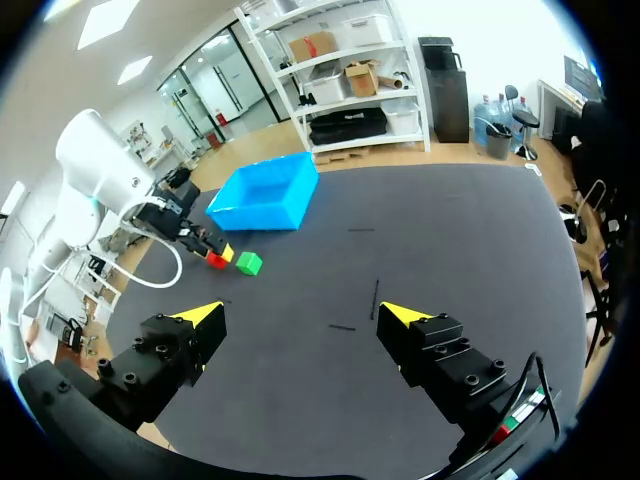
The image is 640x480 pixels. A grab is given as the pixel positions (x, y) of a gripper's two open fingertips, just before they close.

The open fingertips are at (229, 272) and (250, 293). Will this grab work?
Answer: No

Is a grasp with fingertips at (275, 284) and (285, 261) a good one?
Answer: No

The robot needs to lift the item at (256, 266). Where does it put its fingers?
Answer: [[248, 277], [260, 256]]

